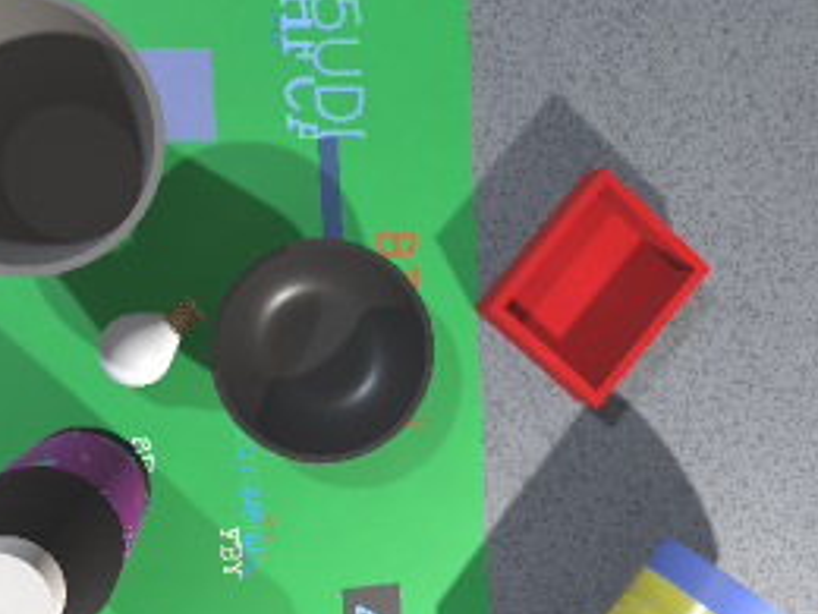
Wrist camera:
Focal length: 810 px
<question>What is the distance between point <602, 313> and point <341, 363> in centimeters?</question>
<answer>11.1 cm</answer>
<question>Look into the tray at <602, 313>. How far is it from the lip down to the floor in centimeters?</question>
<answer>1.5 cm</answer>
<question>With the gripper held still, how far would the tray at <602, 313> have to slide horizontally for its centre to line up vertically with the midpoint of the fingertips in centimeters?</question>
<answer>14.5 cm</answer>
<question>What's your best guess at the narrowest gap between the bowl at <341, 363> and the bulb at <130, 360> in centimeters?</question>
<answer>0.7 cm</answer>
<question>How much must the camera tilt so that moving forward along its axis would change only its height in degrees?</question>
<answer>12°</answer>
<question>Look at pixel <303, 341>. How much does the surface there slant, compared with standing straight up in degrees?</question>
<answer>90°</answer>
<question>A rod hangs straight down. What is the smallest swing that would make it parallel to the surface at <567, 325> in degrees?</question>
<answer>90°</answer>
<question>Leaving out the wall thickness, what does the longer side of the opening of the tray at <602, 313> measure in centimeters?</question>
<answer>6.3 cm</answer>
